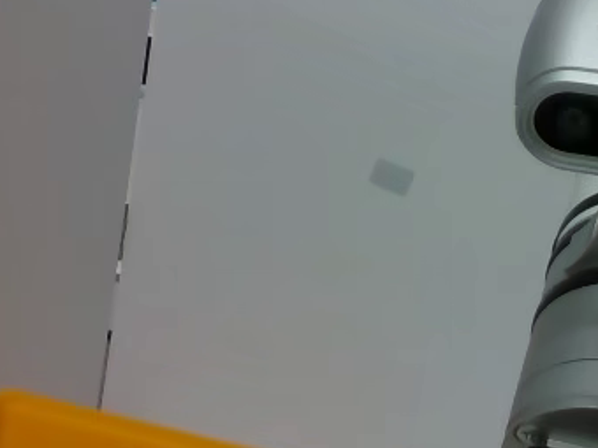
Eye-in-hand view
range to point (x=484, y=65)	30.2 in
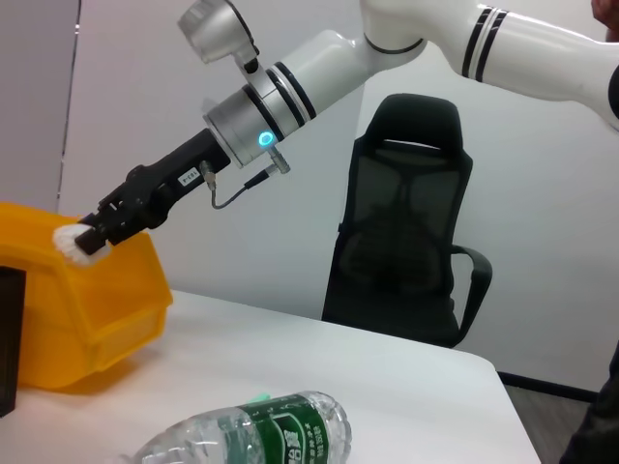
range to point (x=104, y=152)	32.5 in
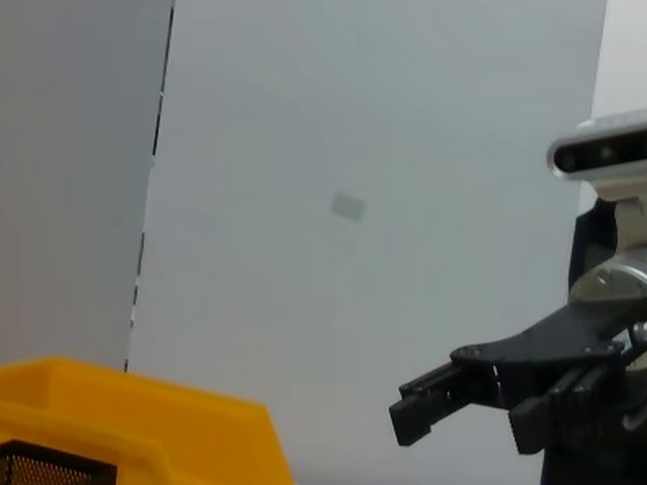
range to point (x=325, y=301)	36.7 in
